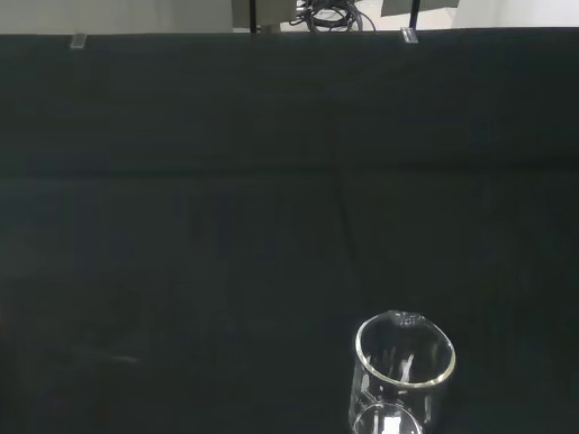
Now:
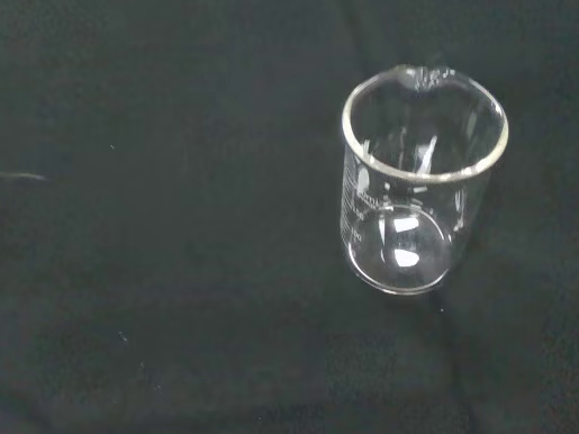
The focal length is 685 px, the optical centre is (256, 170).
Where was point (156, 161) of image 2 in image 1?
[217, 355]
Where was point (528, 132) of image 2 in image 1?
[477, 357]
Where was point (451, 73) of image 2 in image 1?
[422, 318]
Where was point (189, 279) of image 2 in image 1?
out of view
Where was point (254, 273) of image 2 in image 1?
out of view
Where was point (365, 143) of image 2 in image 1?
[368, 357]
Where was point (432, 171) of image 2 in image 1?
[410, 380]
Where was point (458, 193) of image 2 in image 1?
[426, 397]
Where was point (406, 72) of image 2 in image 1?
[395, 314]
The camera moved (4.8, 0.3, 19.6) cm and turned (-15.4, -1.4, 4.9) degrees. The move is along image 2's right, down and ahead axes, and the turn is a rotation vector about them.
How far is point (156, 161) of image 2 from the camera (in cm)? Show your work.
In image 1: (217, 355)
Lens distortion: small
Corrected for the turn = (217, 355) rotated by (15.4, 1.4, -4.9) degrees = (243, 169)
Parallax in x = 243 - 156 = 87 px
Pixels from centre = 243 - 256 = -13 px
Depth = (focal length × move right - pixels from centre × move ahead) / parallax = (685 × 4.8 - (-13) × 19.6) / 87 = (3288 - (-254.8)) / 87 = 3542.8 / 87 = 40.7 cm
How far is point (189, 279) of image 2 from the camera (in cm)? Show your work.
In image 1: out of view, so can't triangulate
Depth by eye ≈ 36.3 cm
